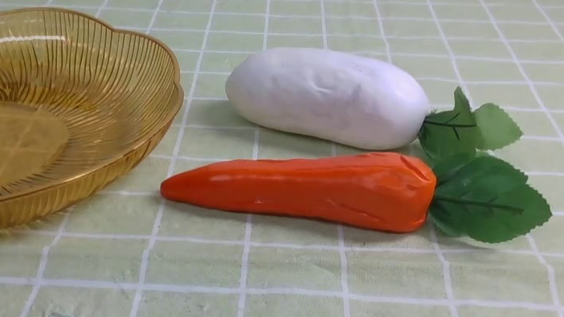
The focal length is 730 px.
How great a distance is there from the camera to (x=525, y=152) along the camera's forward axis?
45.5 cm

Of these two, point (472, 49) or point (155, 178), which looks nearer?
point (155, 178)

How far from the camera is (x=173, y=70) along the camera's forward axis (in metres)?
0.45

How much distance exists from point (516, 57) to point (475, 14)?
3.50 inches

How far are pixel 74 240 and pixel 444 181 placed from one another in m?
0.19

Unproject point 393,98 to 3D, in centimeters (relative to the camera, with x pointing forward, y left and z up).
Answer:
(42.5, -6.4, 3.4)

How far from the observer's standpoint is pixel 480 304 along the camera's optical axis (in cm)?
33.6

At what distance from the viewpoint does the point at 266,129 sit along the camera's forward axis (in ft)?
1.53

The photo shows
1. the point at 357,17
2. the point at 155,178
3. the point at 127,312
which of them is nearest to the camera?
the point at 127,312

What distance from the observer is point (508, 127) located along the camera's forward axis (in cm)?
41.0

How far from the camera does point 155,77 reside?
0.47 metres

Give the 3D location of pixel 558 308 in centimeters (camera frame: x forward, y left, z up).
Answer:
(33.6, -12.6, -6.9)

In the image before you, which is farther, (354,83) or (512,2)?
(512,2)

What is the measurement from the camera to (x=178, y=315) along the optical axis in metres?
0.32

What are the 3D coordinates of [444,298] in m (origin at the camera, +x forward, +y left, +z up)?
(0.339, -0.075, -0.065)

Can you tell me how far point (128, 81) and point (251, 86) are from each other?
0.09 m

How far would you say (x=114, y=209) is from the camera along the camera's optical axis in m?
0.39

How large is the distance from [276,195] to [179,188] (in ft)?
0.18

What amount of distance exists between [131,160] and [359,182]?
11.8cm

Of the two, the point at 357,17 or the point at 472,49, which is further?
the point at 357,17

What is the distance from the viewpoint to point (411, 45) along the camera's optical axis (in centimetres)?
59.0

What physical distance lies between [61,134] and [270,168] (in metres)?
0.15

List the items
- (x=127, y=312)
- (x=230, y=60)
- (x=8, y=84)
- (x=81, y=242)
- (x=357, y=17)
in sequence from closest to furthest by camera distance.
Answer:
(x=127, y=312), (x=81, y=242), (x=8, y=84), (x=230, y=60), (x=357, y=17)
